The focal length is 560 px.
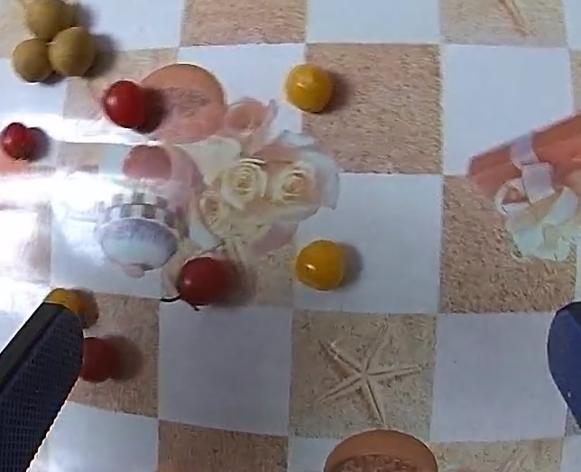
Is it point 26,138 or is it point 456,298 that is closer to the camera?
point 456,298

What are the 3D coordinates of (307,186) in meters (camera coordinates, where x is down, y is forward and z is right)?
(-0.023, 0.260, 0.008)

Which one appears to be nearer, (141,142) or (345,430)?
(345,430)

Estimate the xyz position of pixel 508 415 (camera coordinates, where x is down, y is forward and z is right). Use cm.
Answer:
(8.8, 24.1, 10.1)

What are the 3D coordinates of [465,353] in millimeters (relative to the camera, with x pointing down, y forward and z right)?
(56, 246, 80)

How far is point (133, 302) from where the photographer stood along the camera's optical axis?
273mm

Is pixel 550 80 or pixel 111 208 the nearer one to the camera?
pixel 550 80

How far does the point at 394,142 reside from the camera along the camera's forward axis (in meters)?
0.254

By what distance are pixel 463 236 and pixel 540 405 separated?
0.301 ft

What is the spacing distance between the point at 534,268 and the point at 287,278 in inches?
4.57

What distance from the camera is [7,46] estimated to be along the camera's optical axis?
29.2cm

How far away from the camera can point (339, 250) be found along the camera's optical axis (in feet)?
0.803

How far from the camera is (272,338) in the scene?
0.261 metres

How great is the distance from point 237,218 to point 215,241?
16 millimetres

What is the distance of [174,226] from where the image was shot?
0.271 m

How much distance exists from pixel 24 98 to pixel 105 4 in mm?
72

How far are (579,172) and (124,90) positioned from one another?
0.739ft

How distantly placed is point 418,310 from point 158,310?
125 millimetres

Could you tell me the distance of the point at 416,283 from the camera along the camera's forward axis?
9.89 inches

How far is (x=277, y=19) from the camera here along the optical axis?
10.44 inches

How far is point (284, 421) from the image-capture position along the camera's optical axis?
0.259 meters
